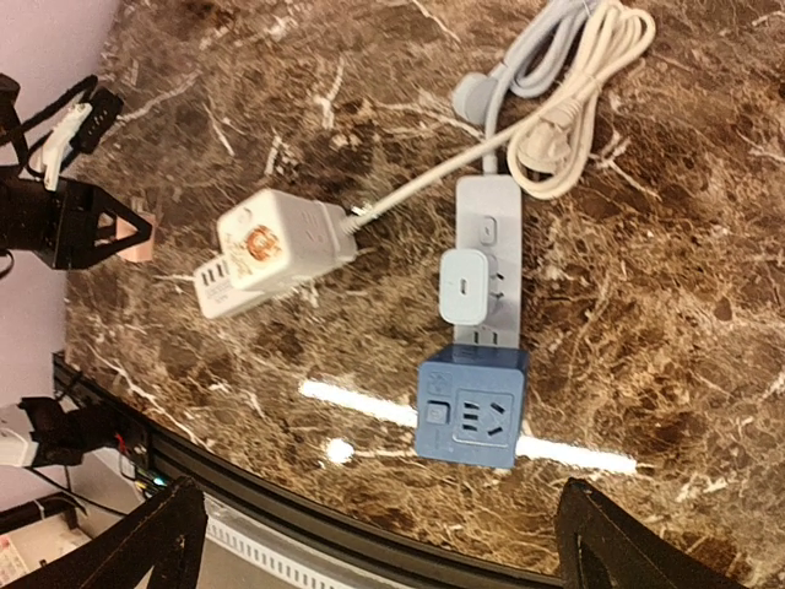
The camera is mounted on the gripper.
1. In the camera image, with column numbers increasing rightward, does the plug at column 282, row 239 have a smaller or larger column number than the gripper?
smaller
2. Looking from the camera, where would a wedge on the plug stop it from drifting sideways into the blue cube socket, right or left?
right
